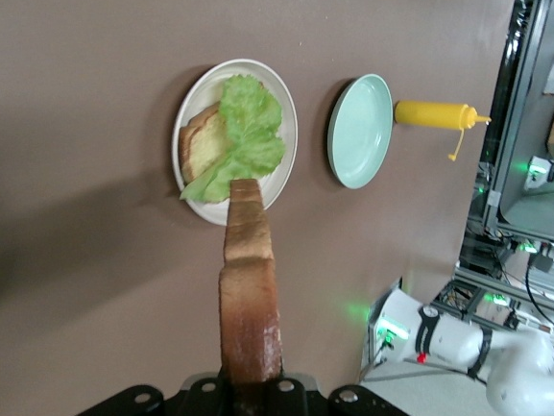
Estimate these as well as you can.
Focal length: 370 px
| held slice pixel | <249, 300> |
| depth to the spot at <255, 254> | 14.2 centimetres. |
